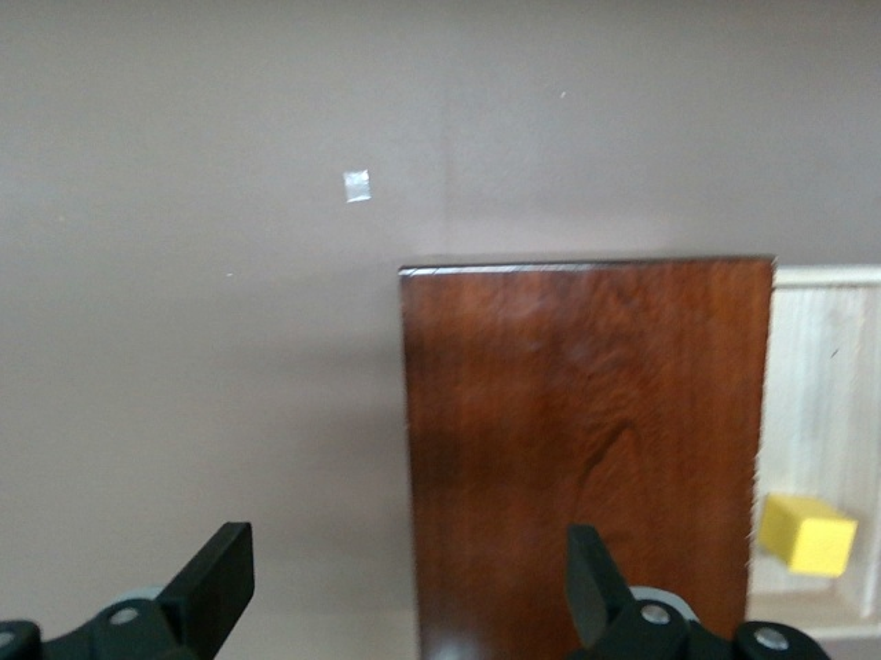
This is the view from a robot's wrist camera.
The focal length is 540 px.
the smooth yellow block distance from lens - 44 cm
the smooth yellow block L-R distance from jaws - right 31 cm
